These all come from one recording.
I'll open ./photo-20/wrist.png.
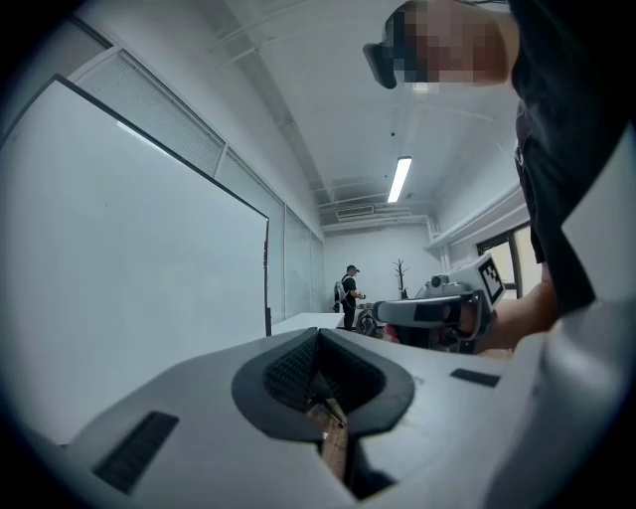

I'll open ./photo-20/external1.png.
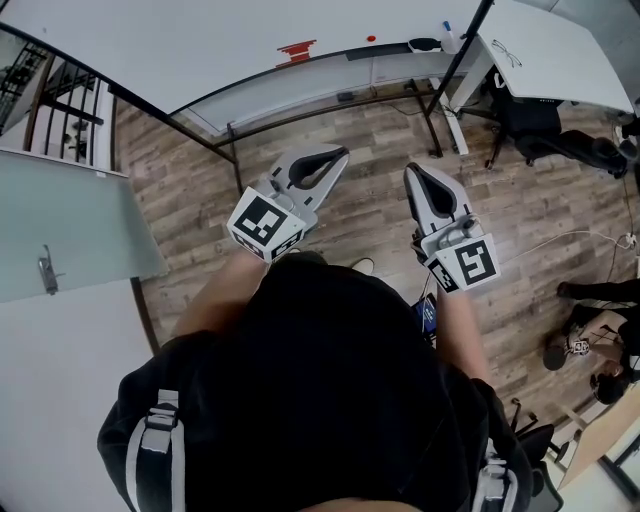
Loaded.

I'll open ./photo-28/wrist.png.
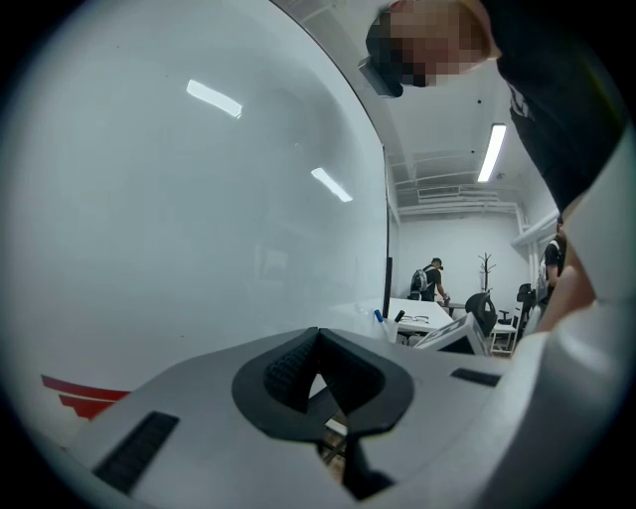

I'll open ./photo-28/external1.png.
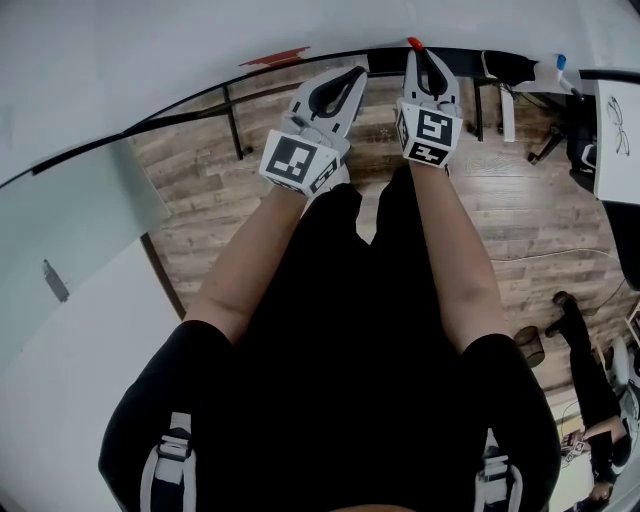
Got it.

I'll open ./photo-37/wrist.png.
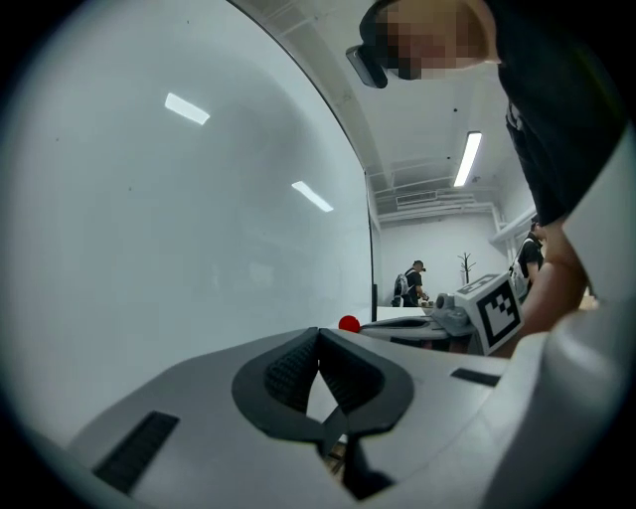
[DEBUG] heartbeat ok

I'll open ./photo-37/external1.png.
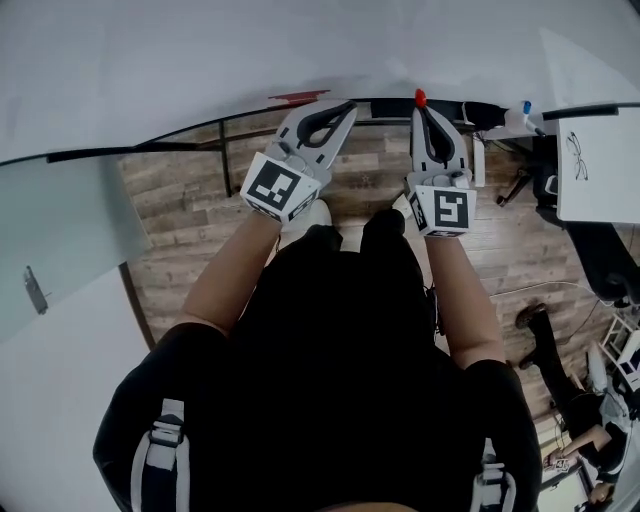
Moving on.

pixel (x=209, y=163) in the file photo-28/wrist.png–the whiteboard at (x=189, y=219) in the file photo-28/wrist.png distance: 0.2 feet
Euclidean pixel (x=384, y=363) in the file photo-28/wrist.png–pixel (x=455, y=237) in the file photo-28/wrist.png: 13.9 feet
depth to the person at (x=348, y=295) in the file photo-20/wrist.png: 9.7 feet
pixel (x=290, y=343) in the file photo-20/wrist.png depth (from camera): 0.3 feet
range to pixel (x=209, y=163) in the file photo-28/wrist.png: 0.4 feet
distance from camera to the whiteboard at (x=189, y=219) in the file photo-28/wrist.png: 0.3 feet
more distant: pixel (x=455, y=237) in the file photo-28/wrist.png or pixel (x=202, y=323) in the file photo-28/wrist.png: Pixel (x=455, y=237) in the file photo-28/wrist.png
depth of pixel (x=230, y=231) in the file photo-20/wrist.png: 2.1 feet
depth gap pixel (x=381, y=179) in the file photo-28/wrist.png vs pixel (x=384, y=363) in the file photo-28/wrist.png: 1.6 feet
